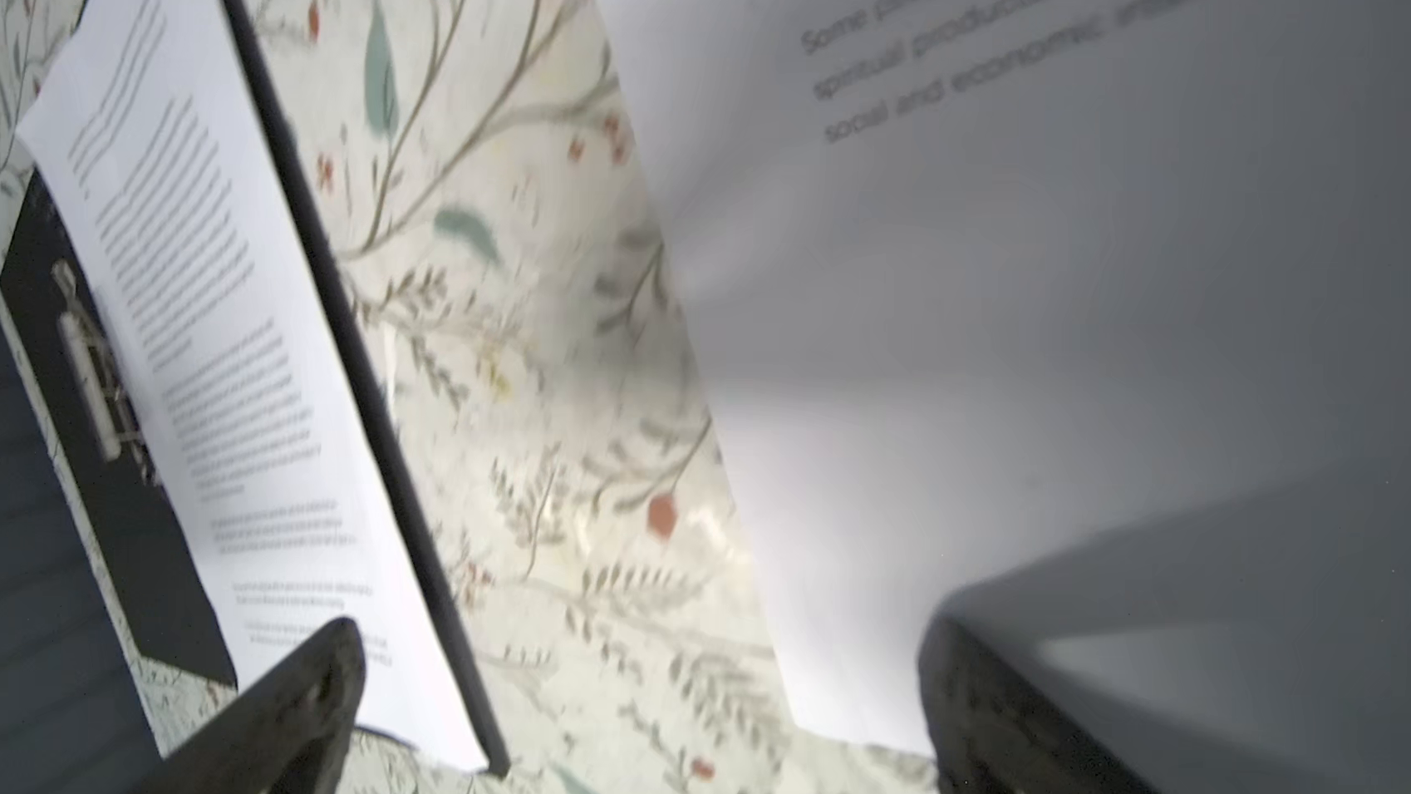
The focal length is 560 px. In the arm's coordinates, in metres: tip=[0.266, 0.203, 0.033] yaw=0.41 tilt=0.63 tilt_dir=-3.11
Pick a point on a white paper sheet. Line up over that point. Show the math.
White paper sheet: pixel (138, 130)
Spot straight below the gripper: (712, 562)
Error right in the image: about -0.258 m
Error up in the image: about 0.090 m
Image right, in the arm's axes = (cos(yaw), sin(yaw)) = (cos(0.41), sin(0.41)) = (0.917, 0.399)
Image up, in the arm's axes = (-sin(yaw), cos(yaw)) = (-0.399, 0.917)
Move = error right * image right + error up * image up = -0.258 * (0.917, 0.399) + 0.090 * (-0.399, 0.917) = (-0.272, -0.020) m
New position = tip + move = (0.266, 0.203) + (-0.272, -0.020) = (-0.006, 0.183) m
Distance to move = sqrt((-0.272)^2 + (-0.020)^2) = 0.273 m
Lined up before moving (within 0.02 m)? 0.273 >= 0.02, so no
